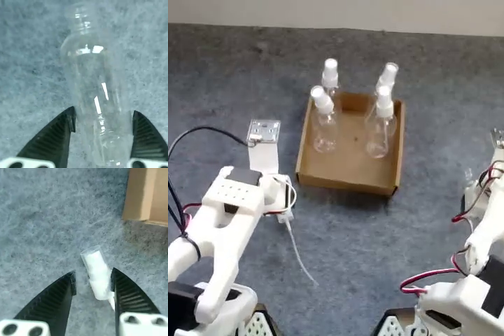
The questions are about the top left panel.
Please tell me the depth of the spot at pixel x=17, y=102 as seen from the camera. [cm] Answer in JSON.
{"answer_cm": 13.4}
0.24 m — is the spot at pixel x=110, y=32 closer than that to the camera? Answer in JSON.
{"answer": true}
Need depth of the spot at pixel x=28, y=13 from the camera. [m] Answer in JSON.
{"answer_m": 0.109}
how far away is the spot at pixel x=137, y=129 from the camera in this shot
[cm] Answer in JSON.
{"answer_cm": 9.8}
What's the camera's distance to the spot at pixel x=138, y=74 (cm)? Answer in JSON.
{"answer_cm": 11.8}
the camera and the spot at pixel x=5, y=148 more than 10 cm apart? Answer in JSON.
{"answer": true}
